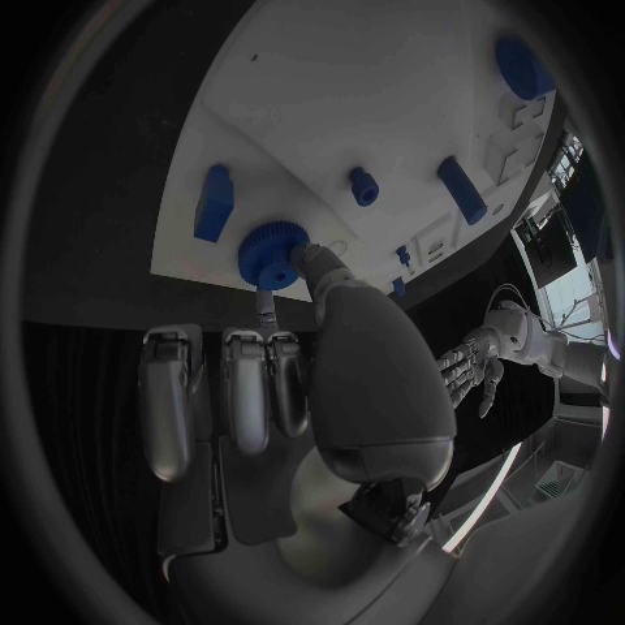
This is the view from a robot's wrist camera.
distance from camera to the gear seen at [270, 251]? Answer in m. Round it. 0.12 metres
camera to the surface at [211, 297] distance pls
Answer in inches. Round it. 7 inches
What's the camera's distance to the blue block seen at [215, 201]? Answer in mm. 61 millimetres
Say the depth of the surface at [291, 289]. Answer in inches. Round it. 8 inches
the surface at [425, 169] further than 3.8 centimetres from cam yes
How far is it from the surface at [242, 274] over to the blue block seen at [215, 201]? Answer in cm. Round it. 7 centimetres
